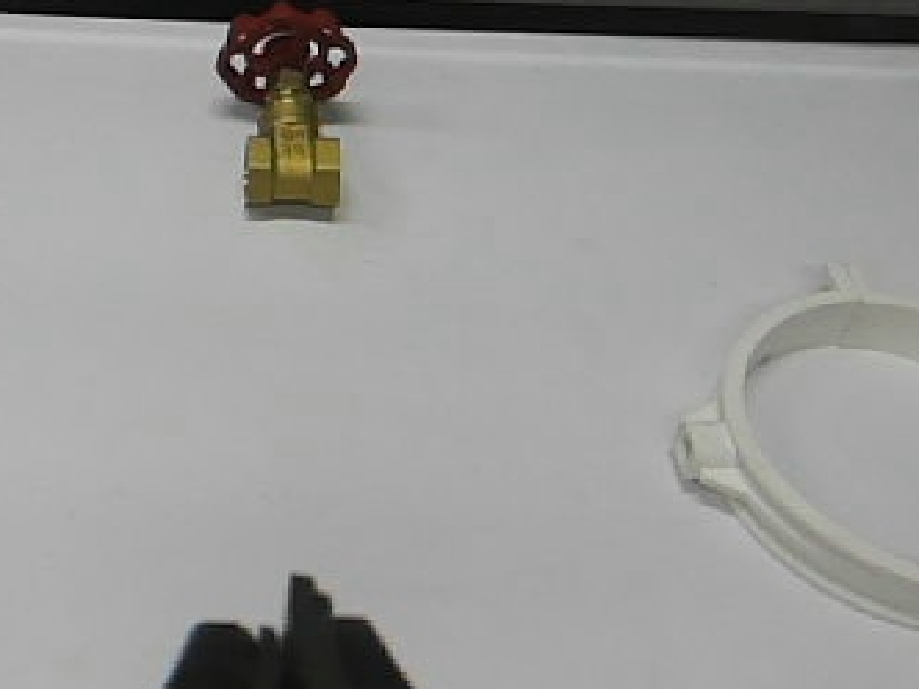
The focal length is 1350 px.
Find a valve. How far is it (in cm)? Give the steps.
Position in the image: (289, 59)
Edges: (280, 201), (288, 2)
Span in pixels = sqrt((288 - 280)^2 + (201 - 2)^2) = 199 px
True span: about 7.3 cm
Distance from the camera = focal length * true span / span in pixels = 1350 * 7.3 / 199 = 49.5 cm
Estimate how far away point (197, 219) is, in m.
0.486
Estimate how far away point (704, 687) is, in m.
0.369
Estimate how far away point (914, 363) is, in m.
0.463
